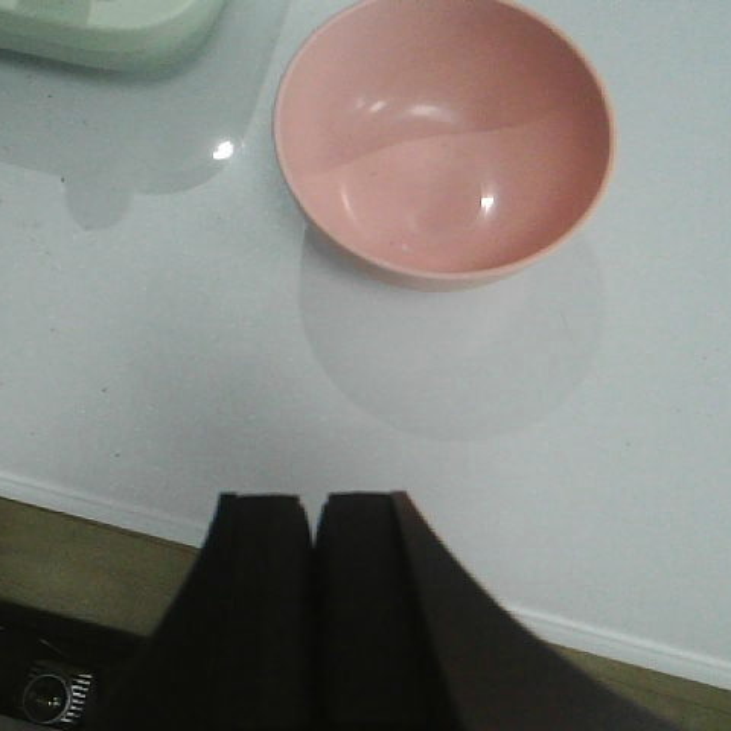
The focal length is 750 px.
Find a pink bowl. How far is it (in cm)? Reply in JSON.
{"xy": [445, 125], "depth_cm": 35.2}
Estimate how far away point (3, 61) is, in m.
0.378
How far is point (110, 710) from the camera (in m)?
0.072
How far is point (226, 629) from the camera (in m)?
0.090
